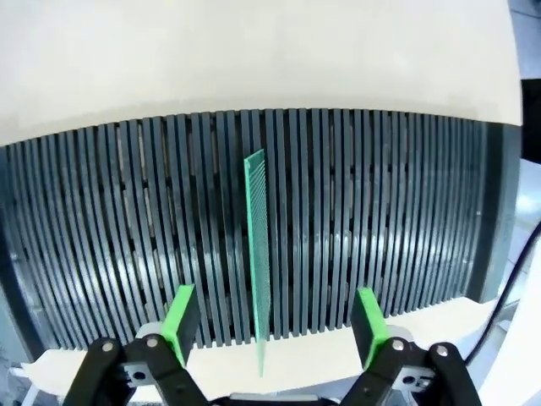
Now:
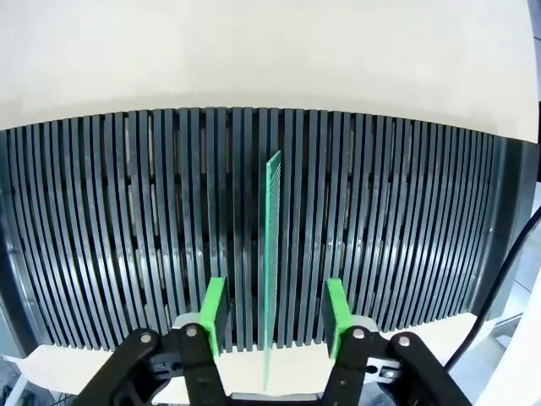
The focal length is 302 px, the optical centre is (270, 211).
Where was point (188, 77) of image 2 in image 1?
[173, 86]
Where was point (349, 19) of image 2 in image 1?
[323, 19]
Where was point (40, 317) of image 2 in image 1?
[46, 323]
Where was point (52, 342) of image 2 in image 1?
[59, 346]
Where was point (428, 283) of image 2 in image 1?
[419, 270]
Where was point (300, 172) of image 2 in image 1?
[283, 168]
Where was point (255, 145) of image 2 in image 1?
[239, 146]
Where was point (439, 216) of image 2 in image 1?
[423, 203]
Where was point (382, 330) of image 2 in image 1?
hidden
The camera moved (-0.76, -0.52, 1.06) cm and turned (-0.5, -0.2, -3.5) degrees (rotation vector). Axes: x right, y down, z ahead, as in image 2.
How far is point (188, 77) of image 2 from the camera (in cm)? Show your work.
Match in image 1: (173, 86)
Lens distortion: too large to triangulate
Depth: about 18.1 cm
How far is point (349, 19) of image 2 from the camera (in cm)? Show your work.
Match in image 1: (323, 19)
Lens distortion: too large to triangulate
Depth: about 18.5 cm
